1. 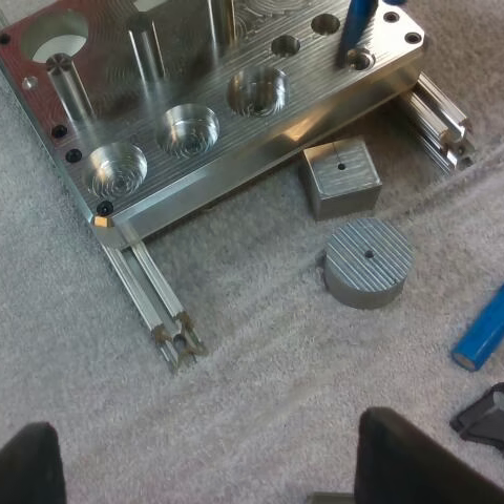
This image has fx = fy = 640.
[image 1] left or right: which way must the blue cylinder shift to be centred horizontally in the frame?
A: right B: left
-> B
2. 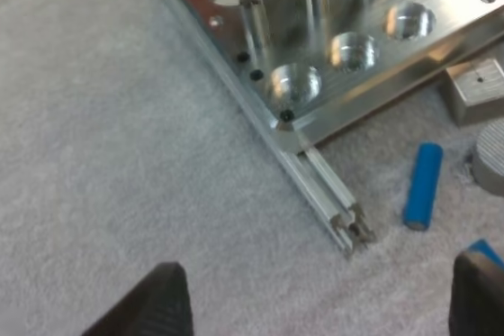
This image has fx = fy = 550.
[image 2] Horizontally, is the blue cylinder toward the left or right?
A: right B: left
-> A
